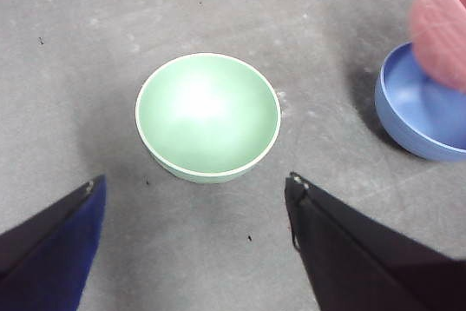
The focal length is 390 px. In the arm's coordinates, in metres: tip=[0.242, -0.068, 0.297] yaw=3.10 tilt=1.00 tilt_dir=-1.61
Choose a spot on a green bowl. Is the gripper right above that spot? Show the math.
Green bowl: at (208, 115)
Where the gripper would land: below the picture
Error right in the picture ≈ 0.014 m
Error up in the picture ≈ 0.223 m
Picture right, in the arm's axes = (cos(yaw), sin(yaw)) = (cos(3.10), sin(3.10)) = (-0.999, 0.042)
Picture up, in the arm's axes = (-sin(yaw), cos(yaw)) = (-0.042, -0.999)
Move = error right * picture right + error up * picture up = 0.014 * (-0.999, 0.042) + 0.223 * (-0.042, -0.999) = (-0.023, -0.222) m
Target = tip + move = (0.242, -0.068) + (-0.023, -0.222) = (0.219, -0.290) m
Distance to move = sqrt((-0.023)^2 + (-0.222)^2) = 0.223 m
Lined up (within 0.02 m)? 0.223 >= 0.02, so no
